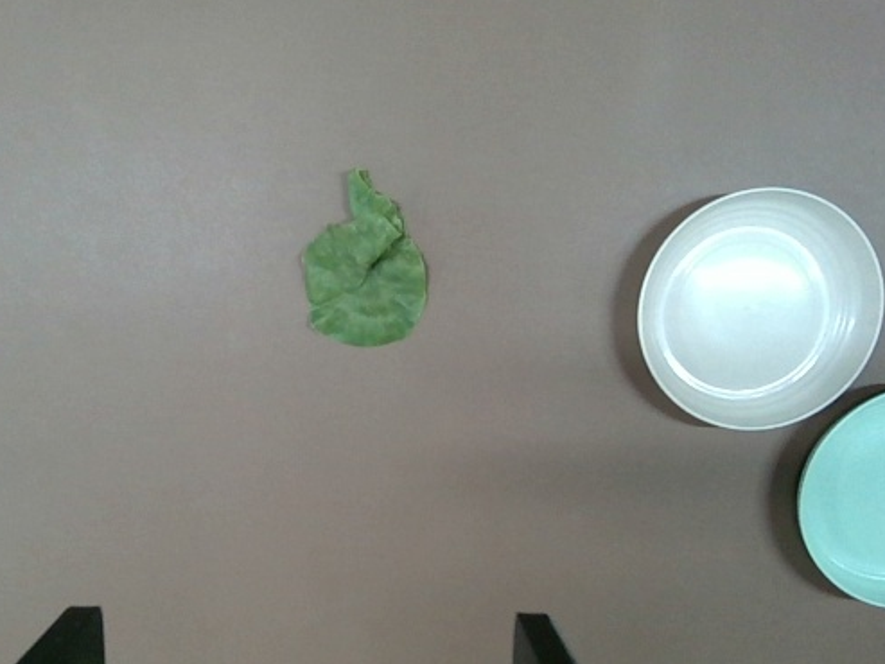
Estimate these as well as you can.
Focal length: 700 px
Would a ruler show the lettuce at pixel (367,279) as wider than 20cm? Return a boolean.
false
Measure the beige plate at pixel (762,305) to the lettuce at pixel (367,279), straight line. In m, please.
Around 0.330m, point to point.
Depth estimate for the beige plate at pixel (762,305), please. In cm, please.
The camera is 57.6cm from the beige plate at pixel (762,305).
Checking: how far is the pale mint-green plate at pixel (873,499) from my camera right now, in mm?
The pale mint-green plate at pixel (873,499) sits about 600mm away.
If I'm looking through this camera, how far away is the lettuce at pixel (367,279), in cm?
The lettuce at pixel (367,279) sits about 58.5cm away.
